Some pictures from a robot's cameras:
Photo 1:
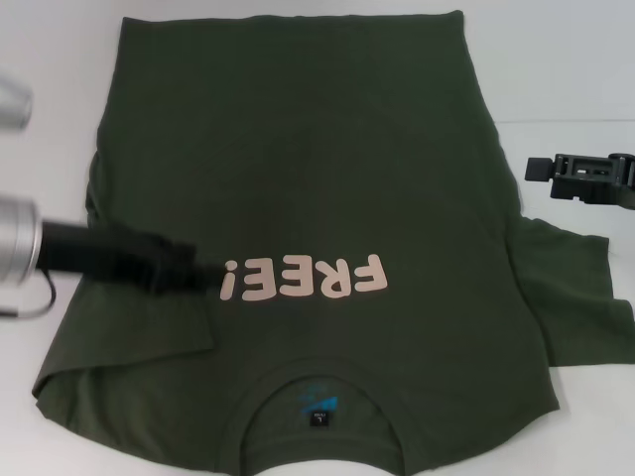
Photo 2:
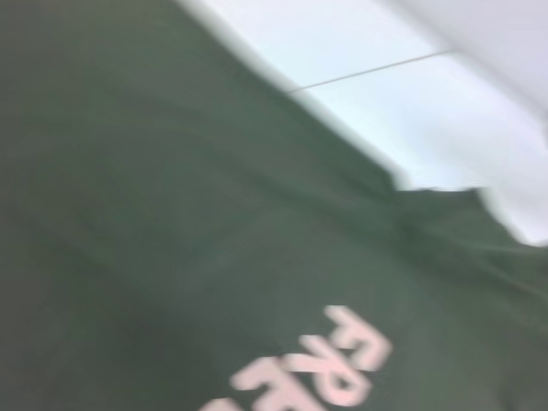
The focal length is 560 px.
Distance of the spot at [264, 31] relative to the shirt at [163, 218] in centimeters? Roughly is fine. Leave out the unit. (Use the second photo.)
35

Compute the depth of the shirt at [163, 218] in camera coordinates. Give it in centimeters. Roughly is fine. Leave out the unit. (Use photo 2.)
40

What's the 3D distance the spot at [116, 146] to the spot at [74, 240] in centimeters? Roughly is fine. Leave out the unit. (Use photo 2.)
10

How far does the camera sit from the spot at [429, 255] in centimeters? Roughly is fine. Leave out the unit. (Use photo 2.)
46

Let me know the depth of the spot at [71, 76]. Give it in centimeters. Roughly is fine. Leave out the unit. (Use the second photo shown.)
47

